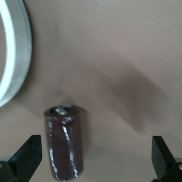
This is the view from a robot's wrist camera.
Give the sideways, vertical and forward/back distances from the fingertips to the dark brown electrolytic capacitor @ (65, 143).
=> Left 2.6cm, up 0.7cm, back 0.9cm
